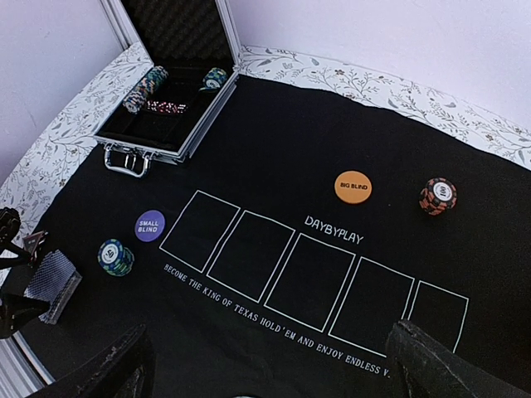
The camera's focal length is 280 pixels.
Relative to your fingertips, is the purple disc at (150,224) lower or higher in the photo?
Higher.
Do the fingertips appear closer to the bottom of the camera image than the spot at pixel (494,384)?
No.
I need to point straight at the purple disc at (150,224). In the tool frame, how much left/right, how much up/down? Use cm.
Left: 15.7 centimetres / down: 9.8 centimetres.
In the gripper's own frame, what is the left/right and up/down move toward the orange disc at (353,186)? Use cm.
Right: 11.0 centimetres / down: 5.0 centimetres.
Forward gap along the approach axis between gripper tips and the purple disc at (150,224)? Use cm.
24.8 centimetres.
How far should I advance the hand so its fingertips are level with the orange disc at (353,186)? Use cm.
26.2 centimetres.
